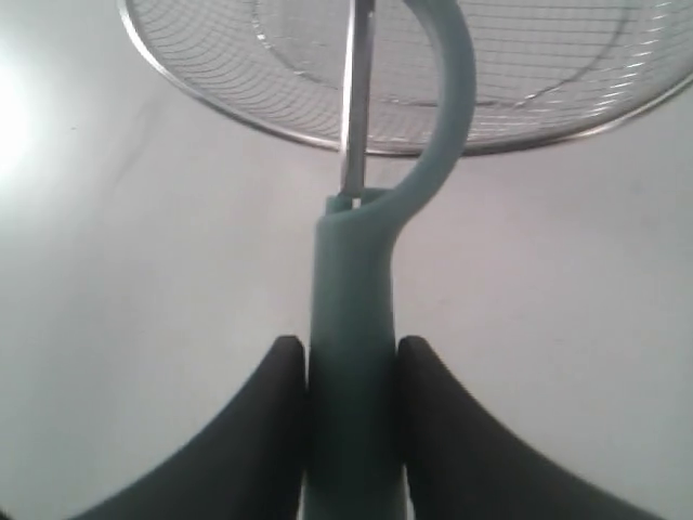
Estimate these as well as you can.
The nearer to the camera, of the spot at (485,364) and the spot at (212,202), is the spot at (485,364).
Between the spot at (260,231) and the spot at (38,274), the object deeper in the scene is the spot at (38,274).
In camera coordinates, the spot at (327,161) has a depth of 307 millimetres.
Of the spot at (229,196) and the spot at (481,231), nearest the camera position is the spot at (481,231).
